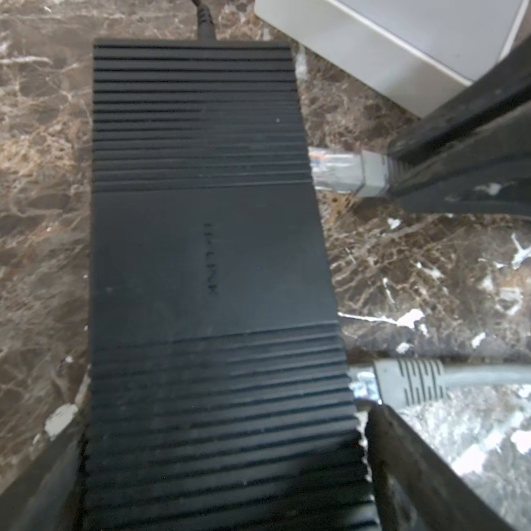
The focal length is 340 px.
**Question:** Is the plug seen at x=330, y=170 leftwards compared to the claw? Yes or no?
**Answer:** no

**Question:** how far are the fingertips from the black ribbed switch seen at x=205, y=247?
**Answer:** 1.9in

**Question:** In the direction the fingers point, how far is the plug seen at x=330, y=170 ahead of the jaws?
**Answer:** 2.0in

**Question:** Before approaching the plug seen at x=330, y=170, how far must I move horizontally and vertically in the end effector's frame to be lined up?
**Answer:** right by 1.3in, then up by 2.2in

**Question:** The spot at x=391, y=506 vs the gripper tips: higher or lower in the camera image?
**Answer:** lower

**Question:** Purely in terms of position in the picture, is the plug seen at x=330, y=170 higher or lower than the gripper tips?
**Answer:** higher

